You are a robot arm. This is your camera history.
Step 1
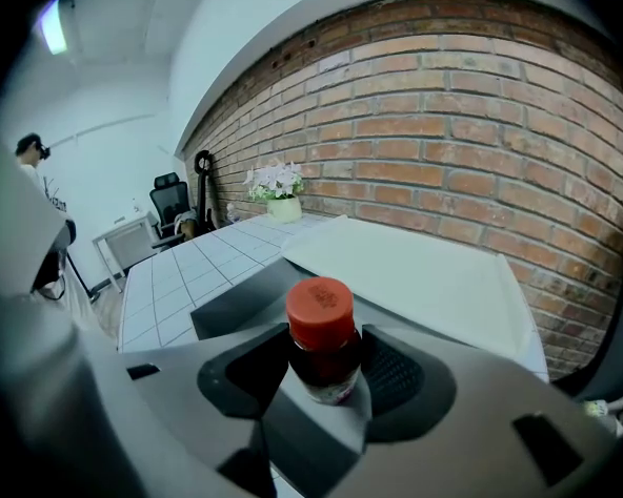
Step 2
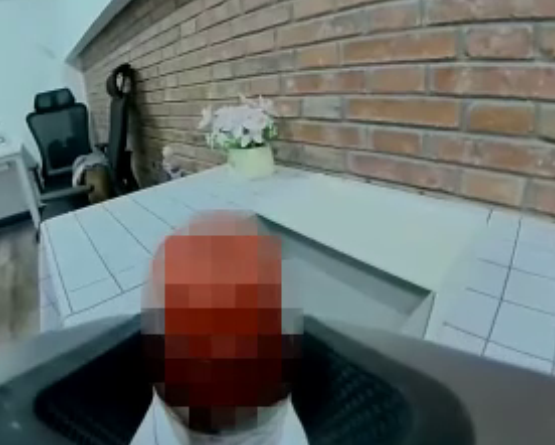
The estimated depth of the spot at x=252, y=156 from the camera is 71.1 cm.
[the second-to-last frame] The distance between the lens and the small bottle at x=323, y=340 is 7.7 cm.
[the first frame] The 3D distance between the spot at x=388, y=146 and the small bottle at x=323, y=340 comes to 44.5 cm.
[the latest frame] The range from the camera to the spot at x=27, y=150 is 208.4 cm.
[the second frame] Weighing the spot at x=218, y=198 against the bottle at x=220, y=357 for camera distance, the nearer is the bottle at x=220, y=357.
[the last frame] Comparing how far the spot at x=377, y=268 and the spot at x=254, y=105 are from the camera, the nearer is the spot at x=377, y=268.
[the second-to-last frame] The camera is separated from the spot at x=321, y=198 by 54.5 cm.
